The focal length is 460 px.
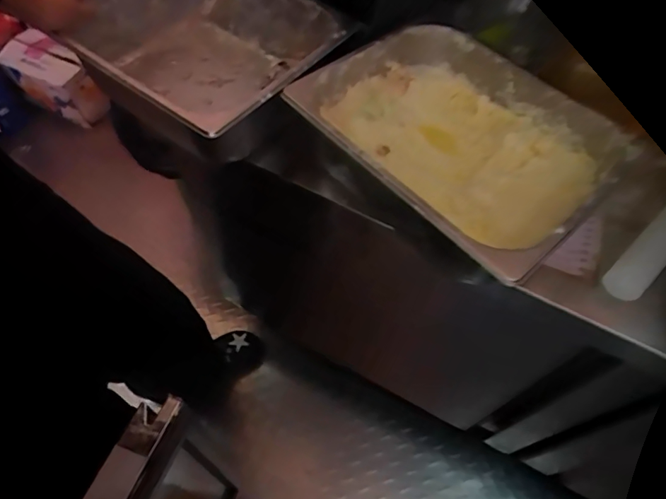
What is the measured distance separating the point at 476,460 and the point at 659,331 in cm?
75.5

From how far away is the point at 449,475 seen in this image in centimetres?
109.6

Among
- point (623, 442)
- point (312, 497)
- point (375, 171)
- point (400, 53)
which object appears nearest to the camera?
point (375, 171)

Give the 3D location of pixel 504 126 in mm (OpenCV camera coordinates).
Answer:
(204, -146, 550)

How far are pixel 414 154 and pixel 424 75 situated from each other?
117 millimetres

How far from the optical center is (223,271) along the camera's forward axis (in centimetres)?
118.7

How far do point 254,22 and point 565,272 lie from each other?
0.532 meters

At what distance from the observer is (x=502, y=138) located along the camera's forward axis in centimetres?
53.5

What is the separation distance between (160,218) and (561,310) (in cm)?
144.9

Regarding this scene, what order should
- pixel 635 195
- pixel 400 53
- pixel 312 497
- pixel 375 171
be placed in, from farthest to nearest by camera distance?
1. pixel 312 497
2. pixel 400 53
3. pixel 635 195
4. pixel 375 171

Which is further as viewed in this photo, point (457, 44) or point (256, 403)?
point (256, 403)

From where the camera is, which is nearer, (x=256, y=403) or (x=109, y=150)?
(x=256, y=403)

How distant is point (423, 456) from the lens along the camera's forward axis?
3.648 feet

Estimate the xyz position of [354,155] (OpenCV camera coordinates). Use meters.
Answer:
(0.021, -0.093, 0.460)

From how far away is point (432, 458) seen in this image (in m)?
1.111

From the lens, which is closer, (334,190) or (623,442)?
(334,190)

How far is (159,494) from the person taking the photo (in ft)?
2.685

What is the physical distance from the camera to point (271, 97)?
498 mm

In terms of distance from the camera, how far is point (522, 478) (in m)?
1.102

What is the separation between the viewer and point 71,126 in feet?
5.224

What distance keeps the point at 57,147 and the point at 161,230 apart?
1.478ft

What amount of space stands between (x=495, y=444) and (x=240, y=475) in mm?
570

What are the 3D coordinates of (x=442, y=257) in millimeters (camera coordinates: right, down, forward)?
(111, 8, 471)
